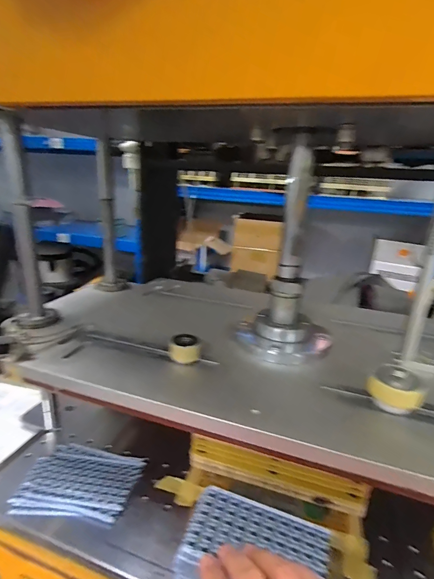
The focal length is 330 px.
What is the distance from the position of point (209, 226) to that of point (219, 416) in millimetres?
1922

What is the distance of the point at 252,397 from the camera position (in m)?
0.34

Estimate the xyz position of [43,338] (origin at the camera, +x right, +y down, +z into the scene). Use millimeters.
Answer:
(-223, 63, 421)

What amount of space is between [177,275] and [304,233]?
1.02m

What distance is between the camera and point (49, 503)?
381 millimetres

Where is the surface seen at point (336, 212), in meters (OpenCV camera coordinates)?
(0.591, -0.386, 1.603)

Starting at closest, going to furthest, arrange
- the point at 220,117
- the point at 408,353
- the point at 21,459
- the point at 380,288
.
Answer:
the point at 408,353, the point at 21,459, the point at 220,117, the point at 380,288

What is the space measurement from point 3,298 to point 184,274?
1.494 ft

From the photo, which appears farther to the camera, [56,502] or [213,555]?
[56,502]

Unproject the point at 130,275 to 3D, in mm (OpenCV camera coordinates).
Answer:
(-187, -31, 706)

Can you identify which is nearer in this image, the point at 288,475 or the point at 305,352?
the point at 288,475

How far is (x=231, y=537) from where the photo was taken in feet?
0.94

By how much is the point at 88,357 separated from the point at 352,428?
0.31 meters

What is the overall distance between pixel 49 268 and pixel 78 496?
218.7 centimetres

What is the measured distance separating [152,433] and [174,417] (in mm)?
401

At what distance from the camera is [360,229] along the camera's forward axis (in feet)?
5.36

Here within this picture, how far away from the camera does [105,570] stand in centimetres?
32.7

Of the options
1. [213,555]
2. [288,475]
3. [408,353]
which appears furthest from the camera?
[408,353]

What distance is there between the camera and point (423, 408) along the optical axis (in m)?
0.33

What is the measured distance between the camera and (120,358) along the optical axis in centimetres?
40.3

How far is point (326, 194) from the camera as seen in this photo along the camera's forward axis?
161.4cm

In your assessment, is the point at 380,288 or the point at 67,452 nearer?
the point at 67,452

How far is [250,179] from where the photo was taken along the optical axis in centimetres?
175.0
